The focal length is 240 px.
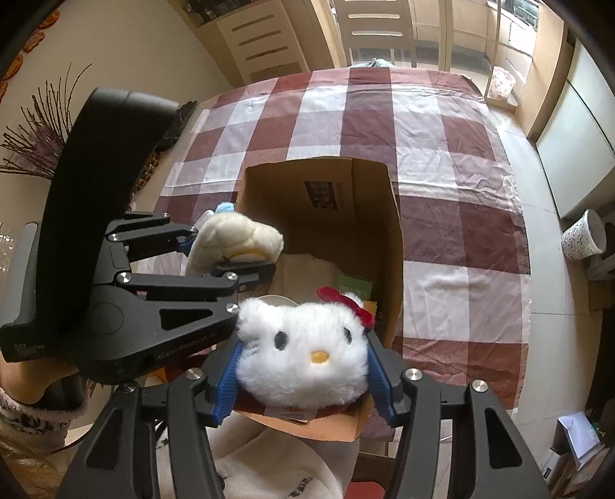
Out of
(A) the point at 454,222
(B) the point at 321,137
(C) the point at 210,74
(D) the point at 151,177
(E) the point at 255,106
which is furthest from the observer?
(C) the point at 210,74

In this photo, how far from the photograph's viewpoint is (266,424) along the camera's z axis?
0.147m

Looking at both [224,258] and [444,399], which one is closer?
[444,399]

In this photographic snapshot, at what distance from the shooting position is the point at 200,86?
888 mm

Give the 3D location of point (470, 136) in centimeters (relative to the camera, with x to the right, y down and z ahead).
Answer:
(30.7, -23.6, 30.2)

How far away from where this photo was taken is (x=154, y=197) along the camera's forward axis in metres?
0.519

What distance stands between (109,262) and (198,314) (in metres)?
0.055

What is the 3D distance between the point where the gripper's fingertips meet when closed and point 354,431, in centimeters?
10.2

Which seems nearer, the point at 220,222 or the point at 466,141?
the point at 220,222

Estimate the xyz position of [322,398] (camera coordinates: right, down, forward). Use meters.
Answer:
(0.008, 0.056, 0.088)

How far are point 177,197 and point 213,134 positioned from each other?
18.7 cm

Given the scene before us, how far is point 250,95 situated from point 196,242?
57.7cm

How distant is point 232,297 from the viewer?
12.5cm

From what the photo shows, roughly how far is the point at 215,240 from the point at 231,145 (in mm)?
423

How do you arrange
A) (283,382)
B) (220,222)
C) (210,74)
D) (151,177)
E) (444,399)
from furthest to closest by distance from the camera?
1. (210,74)
2. (151,177)
3. (220,222)
4. (283,382)
5. (444,399)

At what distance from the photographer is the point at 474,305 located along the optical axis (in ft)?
0.832

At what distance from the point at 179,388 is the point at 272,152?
438mm

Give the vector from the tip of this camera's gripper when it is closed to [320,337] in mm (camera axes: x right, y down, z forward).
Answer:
(6, -7, -35)

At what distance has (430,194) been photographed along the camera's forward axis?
1.008ft

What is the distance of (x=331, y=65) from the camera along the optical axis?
90.4cm

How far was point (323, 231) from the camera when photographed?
12.40 inches

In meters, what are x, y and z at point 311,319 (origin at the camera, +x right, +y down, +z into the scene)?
(0.004, 0.023, 0.100)

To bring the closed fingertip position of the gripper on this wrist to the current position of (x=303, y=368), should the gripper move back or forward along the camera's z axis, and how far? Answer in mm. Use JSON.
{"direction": "back", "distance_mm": 41}

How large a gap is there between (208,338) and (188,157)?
0.565 meters

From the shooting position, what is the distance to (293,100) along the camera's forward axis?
0.445 meters

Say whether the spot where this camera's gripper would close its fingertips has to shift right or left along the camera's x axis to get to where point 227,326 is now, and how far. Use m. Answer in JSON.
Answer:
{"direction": "left", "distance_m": 0.038}

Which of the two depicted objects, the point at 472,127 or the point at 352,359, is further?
the point at 472,127
